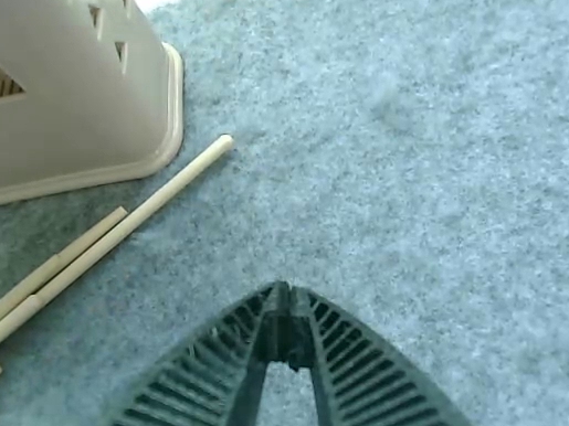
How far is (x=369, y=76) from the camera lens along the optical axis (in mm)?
210

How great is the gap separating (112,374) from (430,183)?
13.2 centimetres

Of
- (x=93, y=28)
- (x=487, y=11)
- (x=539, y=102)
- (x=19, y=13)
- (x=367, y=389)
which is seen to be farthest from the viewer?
(x=487, y=11)

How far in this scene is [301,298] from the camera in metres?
0.119

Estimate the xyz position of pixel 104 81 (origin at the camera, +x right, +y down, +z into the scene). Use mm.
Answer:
(-60, -44, 172)

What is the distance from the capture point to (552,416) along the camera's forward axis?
14.4cm

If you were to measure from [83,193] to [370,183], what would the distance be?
0.120 m

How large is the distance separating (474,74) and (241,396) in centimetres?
16.3

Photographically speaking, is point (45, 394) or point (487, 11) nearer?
point (45, 394)

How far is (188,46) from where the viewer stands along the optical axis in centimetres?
24.0

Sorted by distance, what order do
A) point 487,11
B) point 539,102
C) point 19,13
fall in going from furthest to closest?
point 487,11 → point 539,102 → point 19,13

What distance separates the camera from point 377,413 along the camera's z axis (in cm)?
8.5

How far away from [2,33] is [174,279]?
0.095m

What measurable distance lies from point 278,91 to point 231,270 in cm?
8.3

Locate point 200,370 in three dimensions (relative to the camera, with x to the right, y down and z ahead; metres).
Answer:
(-0.016, 0.030, 0.096)

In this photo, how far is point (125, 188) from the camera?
21.2cm

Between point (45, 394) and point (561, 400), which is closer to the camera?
point (561, 400)

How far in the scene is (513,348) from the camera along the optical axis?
0.154 metres

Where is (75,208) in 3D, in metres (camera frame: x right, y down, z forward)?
(-0.086, -0.002, 0.214)

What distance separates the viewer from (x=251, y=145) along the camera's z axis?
20.8 centimetres

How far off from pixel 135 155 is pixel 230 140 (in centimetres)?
3.8

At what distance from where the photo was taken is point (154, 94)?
202 mm

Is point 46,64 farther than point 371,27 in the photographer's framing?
No
